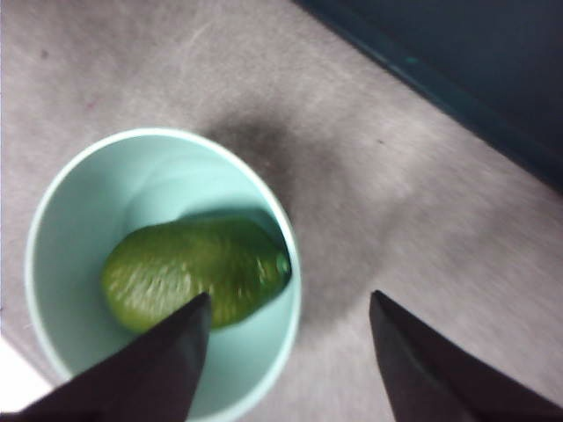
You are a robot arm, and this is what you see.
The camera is 195 millimetres above the tabletop.
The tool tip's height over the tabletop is 76 millimetres.
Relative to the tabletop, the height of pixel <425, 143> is 0 millimetres.
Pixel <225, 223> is 32 millimetres above the tabletop.
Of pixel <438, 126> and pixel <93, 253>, pixel <93, 253> is higher.
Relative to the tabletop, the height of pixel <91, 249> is 34 millimetres.
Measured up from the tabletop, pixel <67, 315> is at 48 millimetres.
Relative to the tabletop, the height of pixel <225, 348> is 20 millimetres.
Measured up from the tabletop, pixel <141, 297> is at 53 millimetres.
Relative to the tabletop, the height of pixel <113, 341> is 36 millimetres.
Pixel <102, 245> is 28 millimetres above the tabletop.
